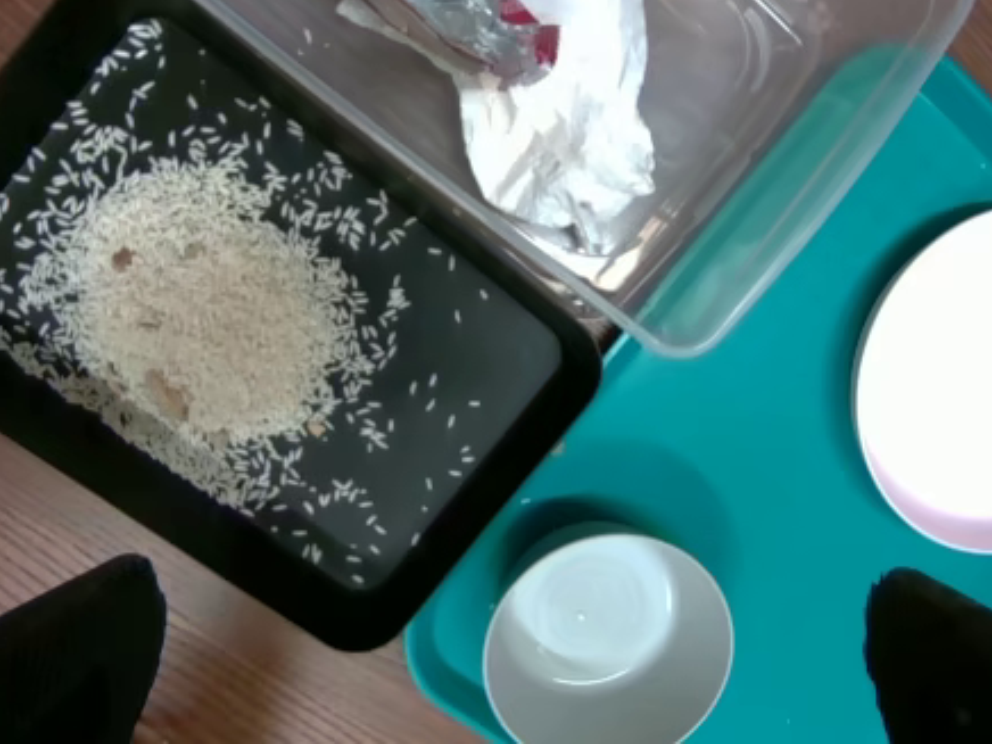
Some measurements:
> Which way and how far, horizontally and vertically, to line the fingers up with the matte black tray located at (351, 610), in cm?
Left 8.4 cm / down 21.5 cm
> How far from the camera would you say the matte black tray is, in cm?
37.1 cm
